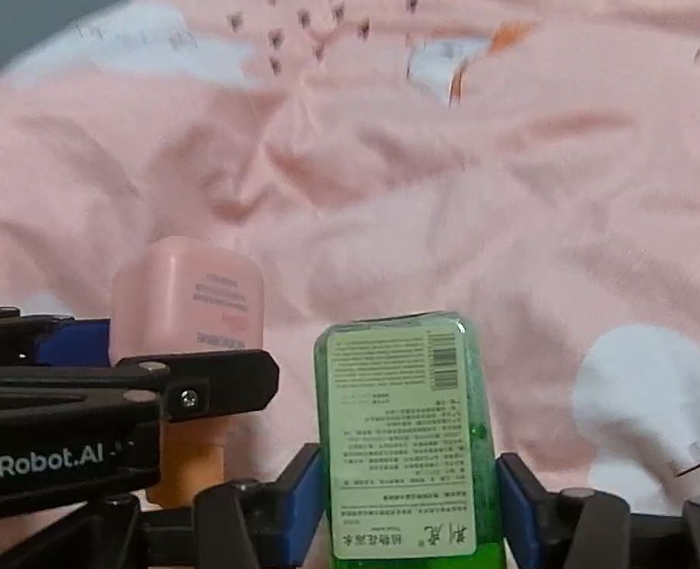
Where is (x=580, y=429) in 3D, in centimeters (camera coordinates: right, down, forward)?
(9.9, 6.2, 23.4)

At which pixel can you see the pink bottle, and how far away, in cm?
(188, 298), 16.3 cm

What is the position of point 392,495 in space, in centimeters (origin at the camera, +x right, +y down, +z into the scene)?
(0.9, 4.7, 12.4)

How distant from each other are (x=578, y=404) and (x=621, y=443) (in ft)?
0.087

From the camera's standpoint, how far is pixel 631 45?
16.85 inches

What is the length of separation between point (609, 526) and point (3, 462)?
102 millimetres

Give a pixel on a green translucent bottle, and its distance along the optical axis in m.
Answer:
[403, 431], 0.129 m

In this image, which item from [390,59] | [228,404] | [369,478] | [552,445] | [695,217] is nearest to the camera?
[369,478]

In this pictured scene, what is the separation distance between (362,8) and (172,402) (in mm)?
469

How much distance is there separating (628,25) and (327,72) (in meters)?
0.277

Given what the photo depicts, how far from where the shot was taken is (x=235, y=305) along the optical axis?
17.5 cm

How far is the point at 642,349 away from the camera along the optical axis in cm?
23.7

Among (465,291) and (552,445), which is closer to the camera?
(552,445)

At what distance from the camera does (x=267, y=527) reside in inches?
3.78

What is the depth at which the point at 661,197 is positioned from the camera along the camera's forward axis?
0.274m

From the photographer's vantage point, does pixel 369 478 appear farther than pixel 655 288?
No

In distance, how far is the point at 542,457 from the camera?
9.45 inches

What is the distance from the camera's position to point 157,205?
315mm

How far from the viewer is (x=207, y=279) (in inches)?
6.67
